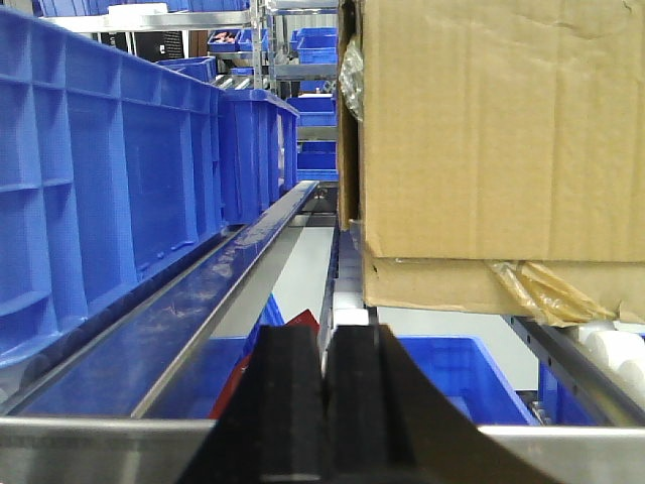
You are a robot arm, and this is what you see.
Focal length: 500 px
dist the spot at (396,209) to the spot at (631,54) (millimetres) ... 148
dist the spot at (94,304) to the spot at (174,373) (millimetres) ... 112
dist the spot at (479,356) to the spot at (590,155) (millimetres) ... 851
